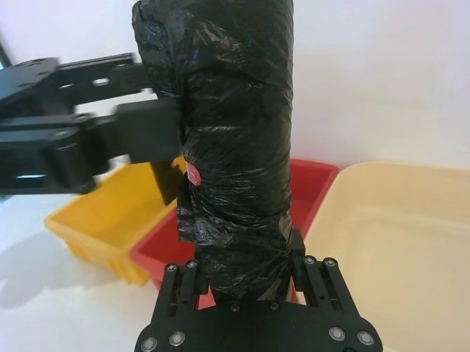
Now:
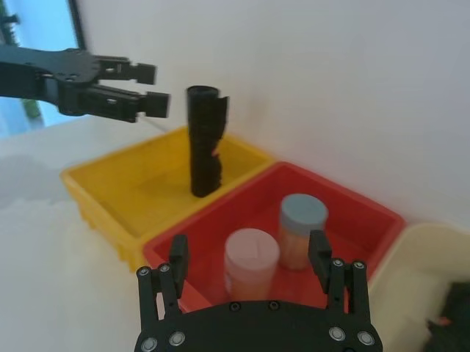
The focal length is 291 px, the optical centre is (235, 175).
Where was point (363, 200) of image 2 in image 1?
[303, 163]
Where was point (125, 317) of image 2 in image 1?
[132, 317]
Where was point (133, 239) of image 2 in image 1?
[118, 250]
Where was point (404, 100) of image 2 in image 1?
[303, 74]
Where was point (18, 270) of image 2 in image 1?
[29, 313]
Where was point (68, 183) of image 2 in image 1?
[52, 226]
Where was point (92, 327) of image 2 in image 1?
[106, 334]
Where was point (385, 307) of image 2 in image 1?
[343, 242]
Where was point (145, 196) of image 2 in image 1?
[125, 221]
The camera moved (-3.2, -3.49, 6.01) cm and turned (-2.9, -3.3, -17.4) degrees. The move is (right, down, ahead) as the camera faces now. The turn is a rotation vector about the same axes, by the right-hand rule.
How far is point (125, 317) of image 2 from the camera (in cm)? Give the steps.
In image 1: (132, 317)
Lens distortion: small
With the camera's turn undone = (132, 317) rotated by (2.9, 3.3, 17.4) degrees = (118, 264)
Shift in y = 264 − 317 = -53 px
Pixels from centre = 264 − 175 = 89 px
Depth = (focal length × move down − pixels from centre × move ahead) / shift = (291 × (-3.49) − 89 × 6.01) / (-53) = (-1015.59 − 534.89) / (-53) = -1550.48 / (-53) = 29.3 cm
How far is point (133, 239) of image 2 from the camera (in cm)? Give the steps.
In image 1: (118, 250)
Lens distortion: small
With the camera's turn undone = (118, 250) rotated by (2.9, 3.3, 17.4) degrees = (124, 199)
Shift in y = 199 − 239 = -40 px
Pixels from centre = 199 − 175 = 24 px
Depth = (focal length × move down − pixels from centre × move ahead) / shift = (291 × (-3.49) − 24 × 6.01) / (-40) = (-1015.59 − 144.24) / (-40) = -1159.83 / (-40) = 29.0 cm
